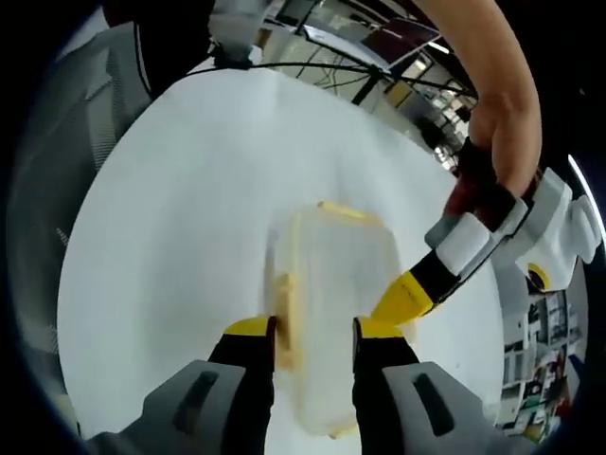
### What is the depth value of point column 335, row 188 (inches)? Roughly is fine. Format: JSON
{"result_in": 11}

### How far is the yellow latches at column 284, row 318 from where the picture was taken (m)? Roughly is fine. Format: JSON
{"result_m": 0.12}

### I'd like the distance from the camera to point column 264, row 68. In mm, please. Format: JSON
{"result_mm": 401}

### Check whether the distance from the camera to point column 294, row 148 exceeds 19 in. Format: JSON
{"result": false}

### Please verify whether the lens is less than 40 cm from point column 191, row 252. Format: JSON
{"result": true}

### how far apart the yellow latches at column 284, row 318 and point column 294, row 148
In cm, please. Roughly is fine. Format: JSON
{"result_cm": 25}

